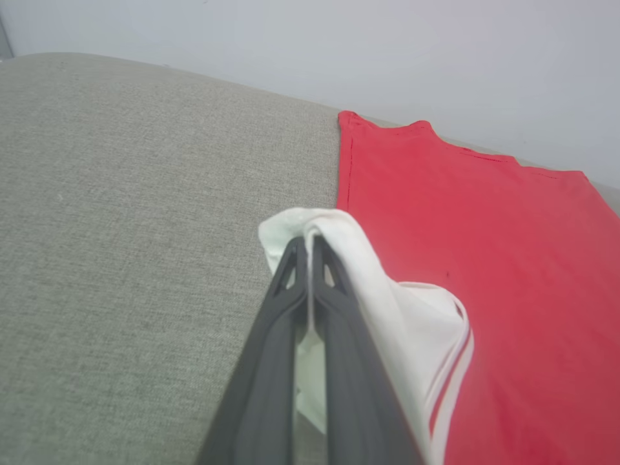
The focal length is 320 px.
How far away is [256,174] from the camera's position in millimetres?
257

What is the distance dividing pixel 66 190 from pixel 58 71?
0.22 meters

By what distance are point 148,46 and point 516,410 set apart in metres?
0.67

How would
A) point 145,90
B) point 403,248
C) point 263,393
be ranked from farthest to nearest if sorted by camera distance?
point 145,90, point 403,248, point 263,393

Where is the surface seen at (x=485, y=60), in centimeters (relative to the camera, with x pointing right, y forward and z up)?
(29.1, 49.6, 28.6)

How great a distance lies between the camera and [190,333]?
165 millimetres

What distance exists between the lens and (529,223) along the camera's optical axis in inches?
11.62

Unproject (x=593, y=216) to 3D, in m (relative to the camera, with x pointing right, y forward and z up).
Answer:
(0.323, 0.338, 0.018)

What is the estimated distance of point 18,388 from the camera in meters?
0.14

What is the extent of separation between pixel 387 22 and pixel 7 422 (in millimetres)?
583

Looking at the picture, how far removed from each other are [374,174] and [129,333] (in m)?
0.23

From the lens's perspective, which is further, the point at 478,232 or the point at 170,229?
the point at 478,232

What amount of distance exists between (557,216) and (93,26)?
0.73 m

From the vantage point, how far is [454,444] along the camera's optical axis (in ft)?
0.51

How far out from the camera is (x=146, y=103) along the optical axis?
0.31 meters

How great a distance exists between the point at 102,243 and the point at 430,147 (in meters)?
0.33

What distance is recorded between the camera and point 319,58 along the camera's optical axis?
0.52m

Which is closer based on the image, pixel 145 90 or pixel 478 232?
pixel 478 232

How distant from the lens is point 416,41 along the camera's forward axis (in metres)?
0.49

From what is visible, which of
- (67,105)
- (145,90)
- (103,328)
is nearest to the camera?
(103,328)

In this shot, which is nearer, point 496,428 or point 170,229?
point 496,428

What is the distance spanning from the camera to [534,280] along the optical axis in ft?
0.79

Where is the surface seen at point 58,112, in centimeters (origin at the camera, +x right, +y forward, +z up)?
(-21.3, 26.8, 10.2)
